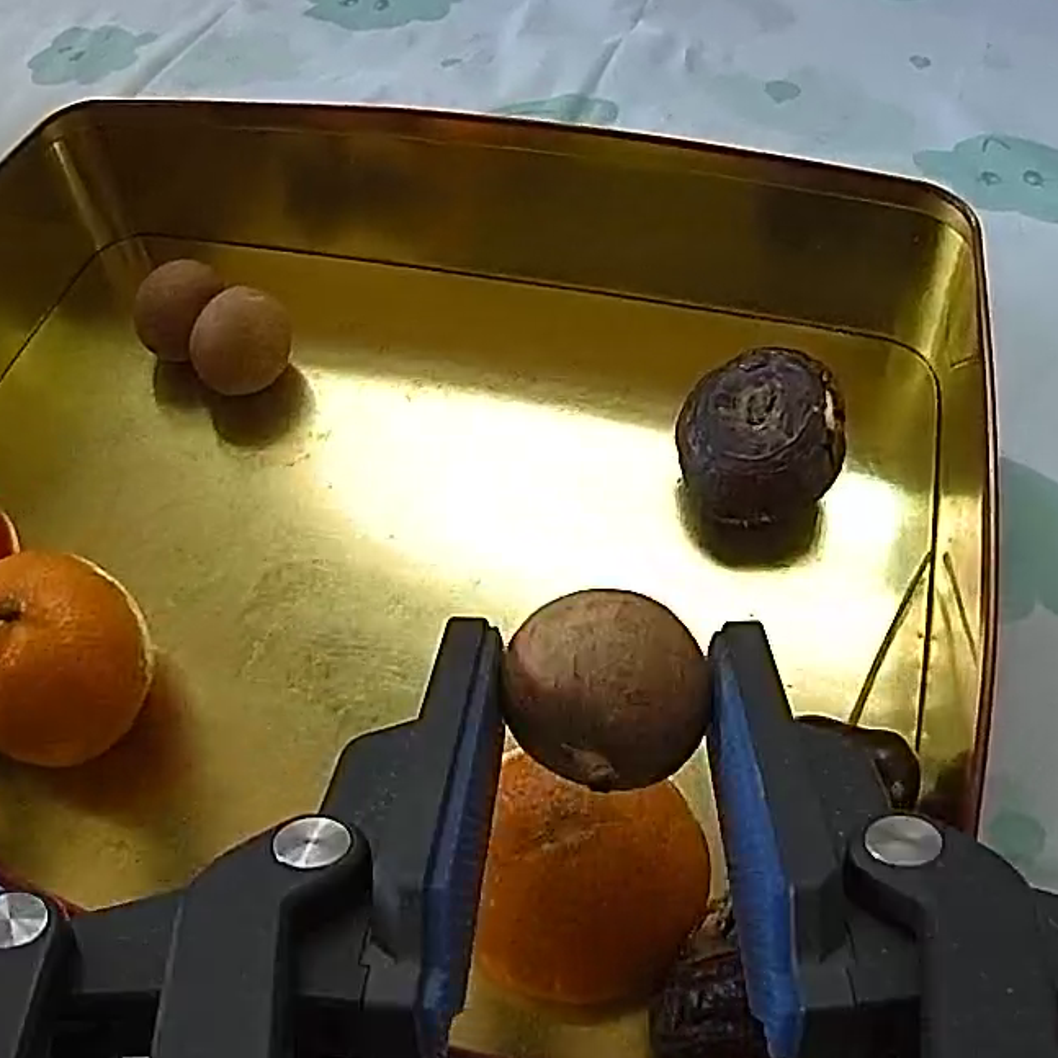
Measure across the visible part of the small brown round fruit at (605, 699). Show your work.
Actual size ≈ 2.3 cm
Endpoints: (605, 589), (605, 790)
Apparent size = 790 − 589 = 201 px
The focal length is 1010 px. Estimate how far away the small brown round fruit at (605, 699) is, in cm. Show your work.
Distance from the camera = focal length × actual size ÷ apparent size = 1010 × 2.3 ÷ 201 = 11.6 cm
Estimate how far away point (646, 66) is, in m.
0.33
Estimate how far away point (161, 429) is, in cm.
22.8
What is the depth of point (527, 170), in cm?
22.7
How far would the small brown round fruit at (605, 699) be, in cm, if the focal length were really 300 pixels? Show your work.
Distance from the camera = focal length × actual size ÷ apparent size = 300 × 2.3 ÷ 201 = 3.4 cm
